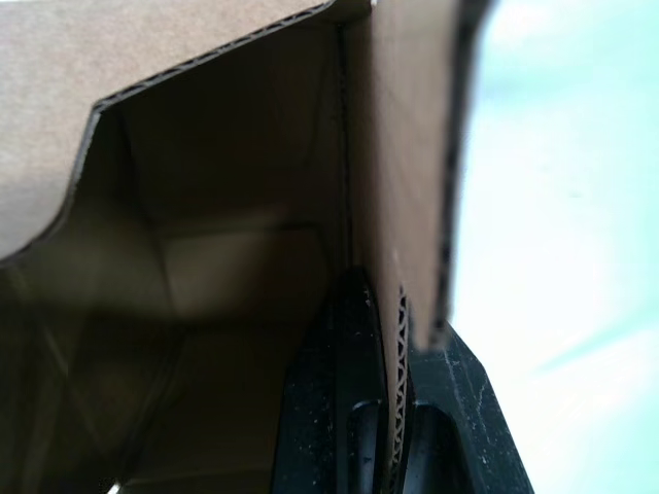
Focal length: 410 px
Is the spot at column 377, row 302 at a shallower depth than the spot at column 546, row 288?
Options: No | Yes
Answer: Yes
distance the spot at column 68, row 326 and the spot at column 295, row 408
Options: 34 mm | 20 mm | 60 mm | 11 mm
Answer: 60 mm
Is the camera closer to the spot at column 68, row 326 than to the spot at column 544, row 46?
Options: Yes | No
Answer: Yes
How far are the spot at column 542, row 93 and the spot at column 377, row 302 from each other?
Options: 254 mm | 66 mm | 129 mm | 34 mm
Answer: 129 mm
Could you work out the distance between the spot at column 546, row 288 and the spot at column 544, row 46?
Options: 200 mm | 138 mm | 96 mm | 66 mm
Answer: 96 mm
